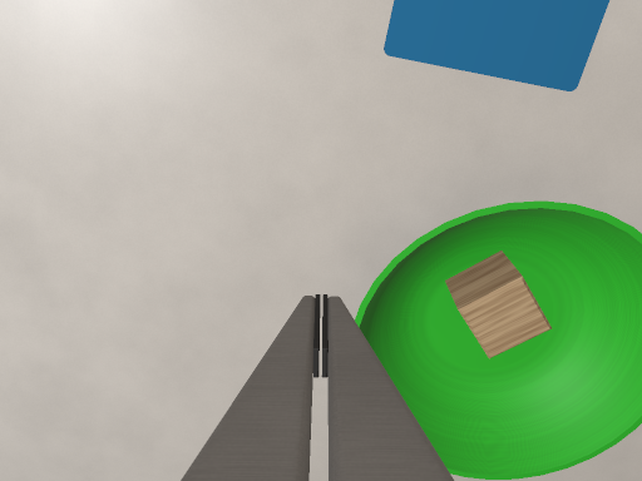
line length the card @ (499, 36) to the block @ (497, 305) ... 11.5 cm
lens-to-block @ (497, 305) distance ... 20.6 cm
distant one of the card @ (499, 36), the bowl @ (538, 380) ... The bowl
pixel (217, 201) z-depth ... 23.1 cm
